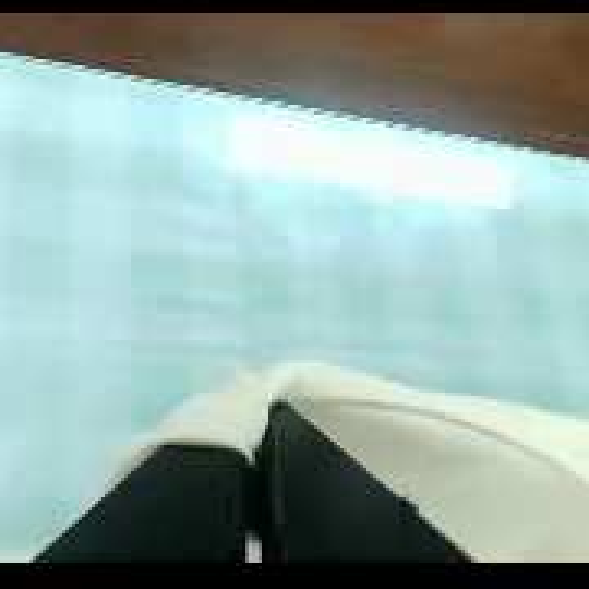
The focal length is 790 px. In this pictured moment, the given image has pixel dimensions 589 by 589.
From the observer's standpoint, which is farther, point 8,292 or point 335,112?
point 335,112

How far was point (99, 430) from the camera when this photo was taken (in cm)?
45.3

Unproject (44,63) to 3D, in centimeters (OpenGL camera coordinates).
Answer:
(-17.1, 15.8, -53.3)

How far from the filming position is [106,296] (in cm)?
48.8

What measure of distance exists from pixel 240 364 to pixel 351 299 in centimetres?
10.4

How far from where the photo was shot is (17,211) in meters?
0.48

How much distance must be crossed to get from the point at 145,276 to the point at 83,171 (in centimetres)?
8.2

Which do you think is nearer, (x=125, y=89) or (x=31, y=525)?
(x=31, y=525)

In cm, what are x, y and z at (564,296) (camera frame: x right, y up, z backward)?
(22.3, -0.1, -65.9)

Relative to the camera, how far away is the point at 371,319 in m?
0.57

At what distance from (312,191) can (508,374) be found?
0.666ft

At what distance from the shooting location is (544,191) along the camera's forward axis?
69.7 cm

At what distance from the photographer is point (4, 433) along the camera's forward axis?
430mm

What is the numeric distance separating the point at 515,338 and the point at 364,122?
0.686ft

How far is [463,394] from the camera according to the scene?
57.4 centimetres

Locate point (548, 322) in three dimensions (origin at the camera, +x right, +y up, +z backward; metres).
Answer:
(0.203, -0.022, -0.639)

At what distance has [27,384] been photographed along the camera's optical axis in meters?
0.45

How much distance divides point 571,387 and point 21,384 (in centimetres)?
41.3

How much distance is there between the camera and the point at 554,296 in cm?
65.4

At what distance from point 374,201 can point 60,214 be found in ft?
0.79
